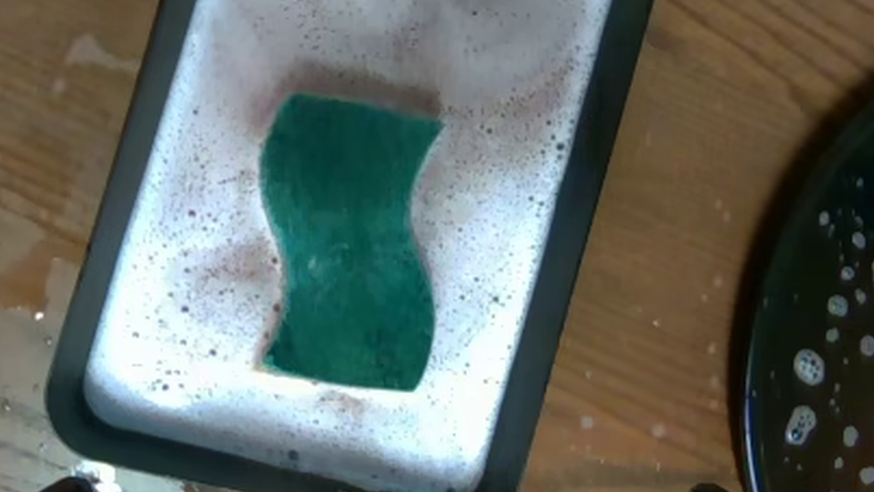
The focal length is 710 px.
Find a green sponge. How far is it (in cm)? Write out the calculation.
Pixel: (348, 148)
Opposite edges: (344, 381), (351, 102)
Size in pixels = sqrt((351 - 344)^2 + (381 - 102)^2) = 279 px
True size ≈ 11.1 cm
Depth = focal length * true size / size in pixels = 710 * 11.1 / 279 = 28.2 cm
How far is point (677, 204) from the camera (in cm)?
33.5
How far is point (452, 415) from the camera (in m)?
0.308
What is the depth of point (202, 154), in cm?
29.1
